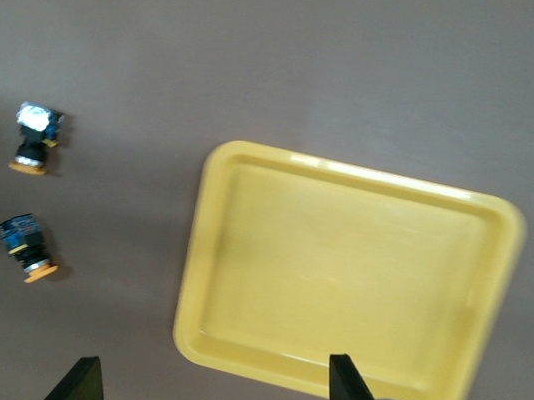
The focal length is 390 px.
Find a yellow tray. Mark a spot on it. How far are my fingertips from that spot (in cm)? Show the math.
Where the fingertips would meet: at (215, 362), depth ≈ 16.4 cm
Yellow tray: at (320, 257), depth ≈ 44.7 cm
Forward = object depth − fingertip depth = 44.7 − 16.4 = 28.3 cm
Right of the fingertips ≈ 10.2 cm
Down from the fingertips ≈ -1.8 cm
Total distance = √(forward² + right² + down²) = √(28.3² + 10.2² + (-1.8)²) = 30.1 cm
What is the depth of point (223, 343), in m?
0.473
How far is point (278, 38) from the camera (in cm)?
41.2
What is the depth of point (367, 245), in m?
0.438
